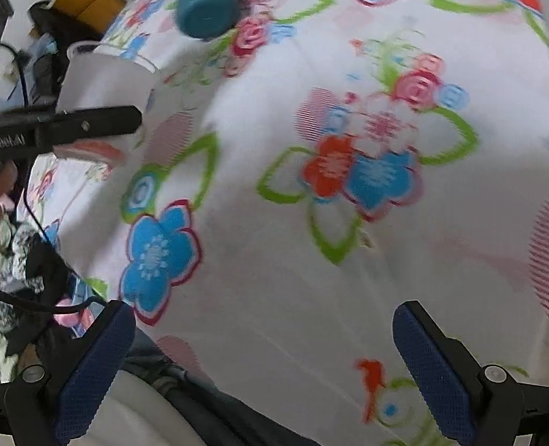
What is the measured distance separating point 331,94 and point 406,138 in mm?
61

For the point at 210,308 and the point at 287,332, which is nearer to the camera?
the point at 287,332

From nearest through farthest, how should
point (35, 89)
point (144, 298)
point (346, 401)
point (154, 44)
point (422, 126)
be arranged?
point (346, 401) < point (422, 126) < point (144, 298) < point (154, 44) < point (35, 89)

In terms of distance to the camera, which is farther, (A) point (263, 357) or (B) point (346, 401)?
(A) point (263, 357)

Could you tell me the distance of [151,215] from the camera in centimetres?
24.7

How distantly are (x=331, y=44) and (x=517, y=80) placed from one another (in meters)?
0.132

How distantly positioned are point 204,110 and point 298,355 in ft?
0.663

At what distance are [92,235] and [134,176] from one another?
0.248ft

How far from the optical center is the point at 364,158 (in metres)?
0.171

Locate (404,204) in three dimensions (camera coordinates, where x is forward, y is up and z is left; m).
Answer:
(0.152, 0.009, -0.064)

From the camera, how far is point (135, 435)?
0.242 meters

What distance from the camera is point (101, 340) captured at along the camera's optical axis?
0.083m

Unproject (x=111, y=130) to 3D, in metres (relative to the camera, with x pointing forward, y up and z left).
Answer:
(0.177, 0.056, 0.099)

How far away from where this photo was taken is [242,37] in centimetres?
26.7

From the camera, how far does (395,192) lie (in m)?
0.157

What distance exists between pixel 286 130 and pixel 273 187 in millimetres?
40

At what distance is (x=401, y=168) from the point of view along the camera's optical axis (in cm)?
15.8

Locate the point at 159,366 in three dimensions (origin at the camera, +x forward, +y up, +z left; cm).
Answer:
(37.4, -18.6, 14.6)

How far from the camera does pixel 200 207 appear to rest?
22.2 centimetres

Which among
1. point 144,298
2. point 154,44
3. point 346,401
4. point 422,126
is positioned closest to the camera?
point 346,401

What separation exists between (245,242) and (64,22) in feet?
4.022

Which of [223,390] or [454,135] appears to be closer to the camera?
[454,135]

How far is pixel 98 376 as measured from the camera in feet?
0.254
